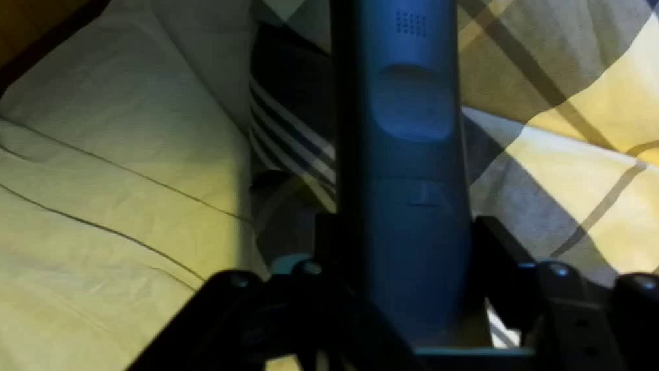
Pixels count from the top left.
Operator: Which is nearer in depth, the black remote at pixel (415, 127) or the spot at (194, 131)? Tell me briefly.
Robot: Closer: the black remote at pixel (415, 127)
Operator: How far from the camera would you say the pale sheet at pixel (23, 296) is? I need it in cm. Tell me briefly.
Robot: It's 34.6 centimetres away.
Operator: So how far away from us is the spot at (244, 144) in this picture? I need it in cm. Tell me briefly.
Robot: Around 34.6 centimetres.
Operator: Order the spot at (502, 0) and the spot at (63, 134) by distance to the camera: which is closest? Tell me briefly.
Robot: Should be the spot at (502, 0).
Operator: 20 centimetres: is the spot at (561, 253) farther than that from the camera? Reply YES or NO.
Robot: YES
